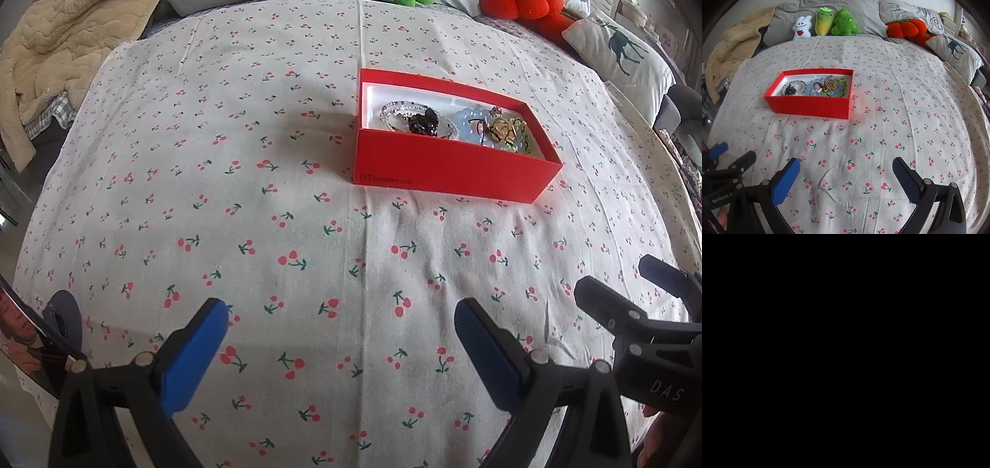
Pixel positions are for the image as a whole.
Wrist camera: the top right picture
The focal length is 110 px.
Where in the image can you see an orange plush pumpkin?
(905, 28)

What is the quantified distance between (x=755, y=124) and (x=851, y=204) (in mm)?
265

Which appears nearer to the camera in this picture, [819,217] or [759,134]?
[819,217]

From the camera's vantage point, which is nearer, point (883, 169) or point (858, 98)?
point (883, 169)

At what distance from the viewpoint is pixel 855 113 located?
221 mm

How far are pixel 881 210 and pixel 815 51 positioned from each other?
50.3 cm

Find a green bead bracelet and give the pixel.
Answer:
[841,86]

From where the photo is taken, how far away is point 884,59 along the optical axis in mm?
337

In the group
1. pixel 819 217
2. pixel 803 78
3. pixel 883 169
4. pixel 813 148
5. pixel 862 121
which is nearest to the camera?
pixel 819 217

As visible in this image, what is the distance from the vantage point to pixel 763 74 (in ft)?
1.013

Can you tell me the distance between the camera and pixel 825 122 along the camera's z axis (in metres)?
0.208

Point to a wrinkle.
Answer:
[826,181]

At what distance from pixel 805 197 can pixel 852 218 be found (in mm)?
74

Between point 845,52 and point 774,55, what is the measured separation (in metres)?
0.341

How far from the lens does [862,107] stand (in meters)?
0.229

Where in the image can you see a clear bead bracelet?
(800, 84)

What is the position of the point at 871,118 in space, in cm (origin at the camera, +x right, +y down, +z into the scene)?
(4.8, -1.5, 20.9)

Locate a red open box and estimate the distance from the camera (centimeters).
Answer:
(809, 106), 19.1 centimeters

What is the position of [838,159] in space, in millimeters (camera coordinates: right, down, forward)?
(-13, 52, 174)

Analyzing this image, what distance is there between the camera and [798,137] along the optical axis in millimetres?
193

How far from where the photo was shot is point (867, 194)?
0.444 feet

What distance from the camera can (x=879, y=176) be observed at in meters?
0.154

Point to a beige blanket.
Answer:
(732, 48)
